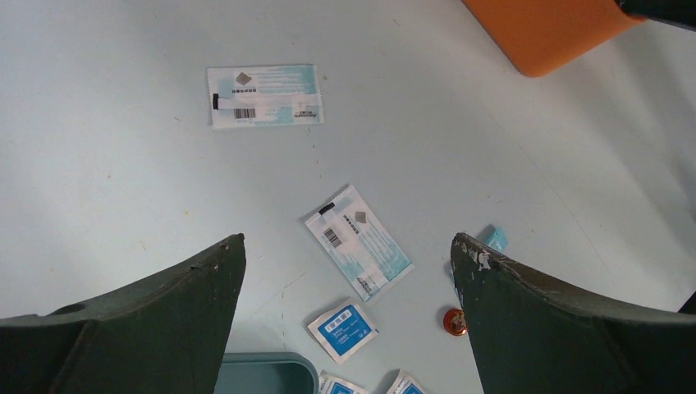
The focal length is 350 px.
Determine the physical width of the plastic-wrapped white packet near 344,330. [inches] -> 1.9 inches
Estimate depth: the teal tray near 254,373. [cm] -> 30.6 centimeters
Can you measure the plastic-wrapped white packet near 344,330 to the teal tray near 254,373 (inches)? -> 3.4 inches
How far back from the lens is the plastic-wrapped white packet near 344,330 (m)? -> 0.327 meters
